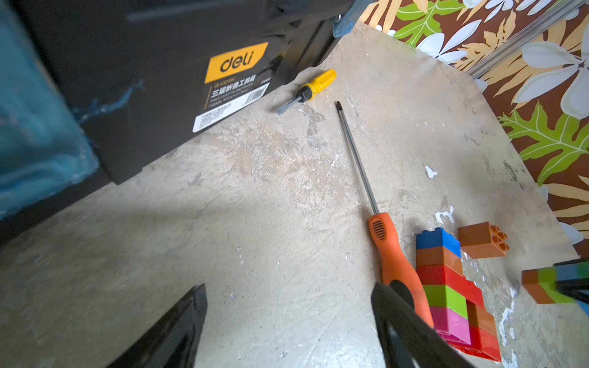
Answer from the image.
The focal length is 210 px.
Input: To end up at the black toolbox @ x=154, y=67, should the orange-handled screwdriver @ x=397, y=269 be nudged left or right?
Output: left
Input: Relative to the longer blue brick @ x=430, y=239, is the black toolbox @ x=154, y=67 closer to or farther from the camera?
Output: closer
Input: gripper needs to back off from the black toolbox @ x=154, y=67 — up or down in the frame?
Output: down
